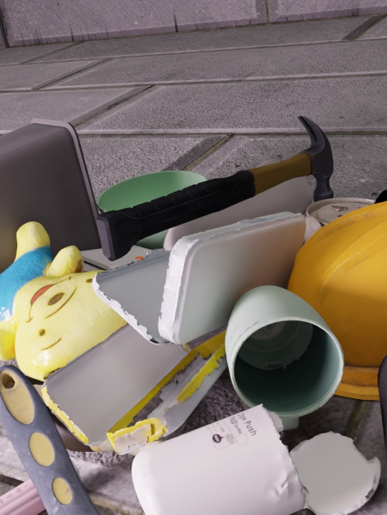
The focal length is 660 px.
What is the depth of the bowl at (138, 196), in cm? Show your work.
Opposite edges: (190, 171), (141, 246)
Actual span ≈ 12.2 cm
Span in pixels = √((190 - 141)² + (246 - 171)²) = 90 px
Depth = focal length × actual span / span in pixels = 660 × 12.2 / 90 = 89.5 cm
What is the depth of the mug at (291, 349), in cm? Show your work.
Opposite edges: (233, 308), (327, 402)
Actual span ≈ 10.7 cm
Span in pixels = √((327 - 233)² + (402 - 308)²) = 133 px
Depth = focal length × actual span / span in pixels = 660 × 10.7 / 133 = 53.1 cm
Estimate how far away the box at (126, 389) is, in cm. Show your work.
Opposite edges: (52, 413), (225, 328)
Actual span ≈ 16.1 cm
Span in pixels = √((225 - 52)² + (413 - 328)²) = 193 px
Depth = focal length × actual span / span in pixels = 660 × 16.1 / 193 = 55.1 cm
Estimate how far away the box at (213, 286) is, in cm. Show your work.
Opposite edges: (105, 302), (304, 216)
Actual span ≈ 20.2 cm
Span in pixels = √((304 - 105)² + (302 - 216)²) = 217 px
Depth = focal length × actual span / span in pixels = 660 × 20.2 / 217 = 61.4 cm
